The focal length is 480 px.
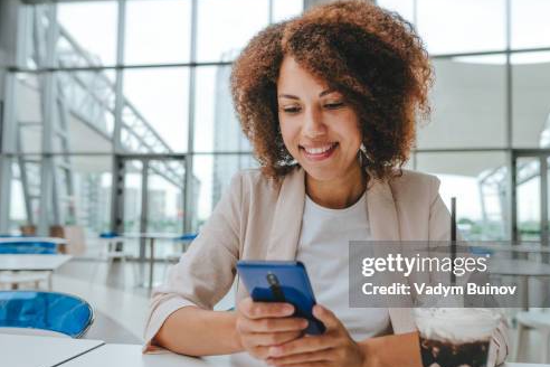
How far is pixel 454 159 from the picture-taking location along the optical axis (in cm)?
775

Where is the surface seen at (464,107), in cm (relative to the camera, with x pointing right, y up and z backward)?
(308, 123, -778)

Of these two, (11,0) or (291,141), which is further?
(11,0)

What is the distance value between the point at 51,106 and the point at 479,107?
308 inches

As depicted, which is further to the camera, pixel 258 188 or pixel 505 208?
pixel 505 208

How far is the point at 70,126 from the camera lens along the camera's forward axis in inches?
376

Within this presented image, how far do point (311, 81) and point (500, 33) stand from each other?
771cm

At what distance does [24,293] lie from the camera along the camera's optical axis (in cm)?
150

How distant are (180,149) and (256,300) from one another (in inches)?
330

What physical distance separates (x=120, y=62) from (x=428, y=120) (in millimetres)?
8688

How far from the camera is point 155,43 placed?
9160mm

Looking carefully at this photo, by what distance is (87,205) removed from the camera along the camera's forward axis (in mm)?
9337

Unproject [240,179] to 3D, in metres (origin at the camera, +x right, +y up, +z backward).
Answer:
(-0.09, 0.01, -1.28)

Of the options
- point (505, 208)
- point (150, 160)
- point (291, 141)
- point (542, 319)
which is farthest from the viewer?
point (150, 160)

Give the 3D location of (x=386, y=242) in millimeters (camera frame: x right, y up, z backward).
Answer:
(273, -144, -1168)

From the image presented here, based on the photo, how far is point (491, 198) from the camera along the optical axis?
7.52m

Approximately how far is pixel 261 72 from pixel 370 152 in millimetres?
367

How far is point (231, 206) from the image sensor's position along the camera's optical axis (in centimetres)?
123

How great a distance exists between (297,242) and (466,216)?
280 inches

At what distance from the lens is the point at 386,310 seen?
1.12 meters

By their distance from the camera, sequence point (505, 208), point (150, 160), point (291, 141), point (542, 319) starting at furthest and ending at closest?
1. point (150, 160)
2. point (505, 208)
3. point (542, 319)
4. point (291, 141)

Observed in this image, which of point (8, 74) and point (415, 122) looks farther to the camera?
point (8, 74)

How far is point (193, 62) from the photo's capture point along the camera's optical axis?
29.2 feet
